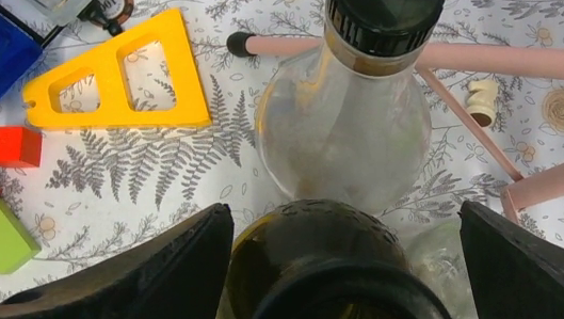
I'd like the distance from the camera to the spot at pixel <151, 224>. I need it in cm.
35.5 cm
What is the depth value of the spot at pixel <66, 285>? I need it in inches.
3.6 in
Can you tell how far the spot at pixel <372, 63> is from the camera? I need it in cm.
11.9 cm
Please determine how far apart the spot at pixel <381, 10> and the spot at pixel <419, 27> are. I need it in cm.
1.0 cm
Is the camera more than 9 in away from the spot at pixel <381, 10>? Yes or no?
no
